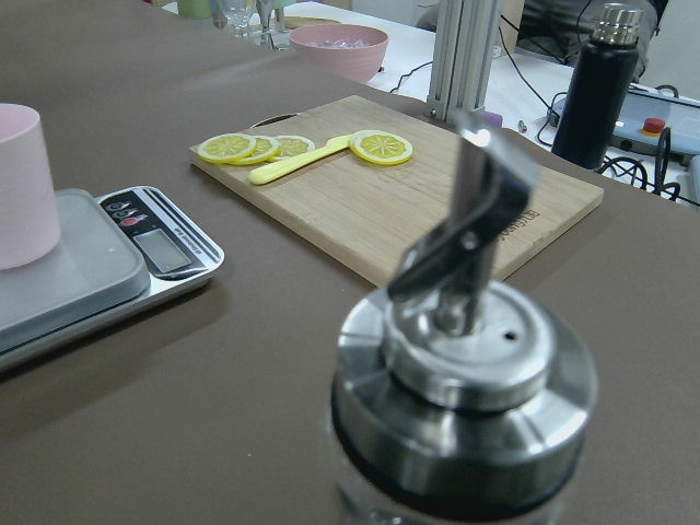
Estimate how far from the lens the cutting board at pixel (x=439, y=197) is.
Approx. 44.2 centimeters.

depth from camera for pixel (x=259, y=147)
Approx. 49.6 centimeters.

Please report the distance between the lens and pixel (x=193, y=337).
Approx. 32.5 centimeters.

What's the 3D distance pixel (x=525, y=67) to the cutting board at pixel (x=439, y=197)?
Approx. 88.2 centimeters.

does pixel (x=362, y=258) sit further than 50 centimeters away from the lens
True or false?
False.

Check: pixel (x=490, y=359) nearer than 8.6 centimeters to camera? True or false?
False.

